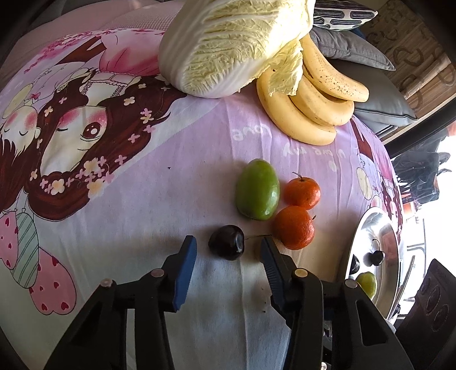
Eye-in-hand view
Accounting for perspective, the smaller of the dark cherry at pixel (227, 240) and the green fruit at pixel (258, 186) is the dark cherry.
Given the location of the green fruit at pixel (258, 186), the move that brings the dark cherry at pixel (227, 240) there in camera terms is 24 mm to the right, 40 mm up and 7 mm forward.
